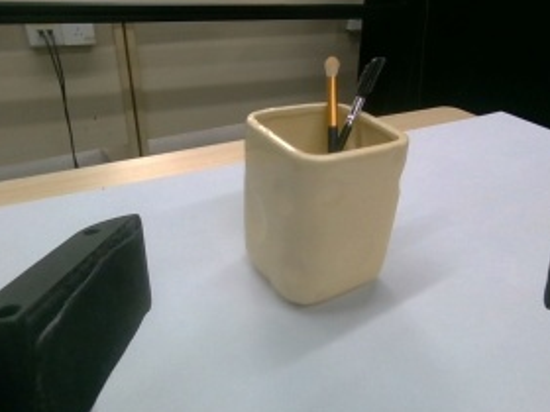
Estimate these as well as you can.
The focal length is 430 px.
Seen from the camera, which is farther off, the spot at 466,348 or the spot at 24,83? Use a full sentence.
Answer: Seen from the camera, of the spot at 466,348 and the spot at 24,83 the further one is the spot at 24,83.
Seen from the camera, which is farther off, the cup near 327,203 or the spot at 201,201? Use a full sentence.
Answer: Seen from the camera, of the cup near 327,203 and the spot at 201,201 the further one is the spot at 201,201.
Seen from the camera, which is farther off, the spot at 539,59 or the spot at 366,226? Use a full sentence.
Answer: Seen from the camera, of the spot at 539,59 and the spot at 366,226 the further one is the spot at 539,59.
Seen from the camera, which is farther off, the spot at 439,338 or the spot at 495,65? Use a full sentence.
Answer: Seen from the camera, of the spot at 439,338 and the spot at 495,65 the further one is the spot at 495,65.
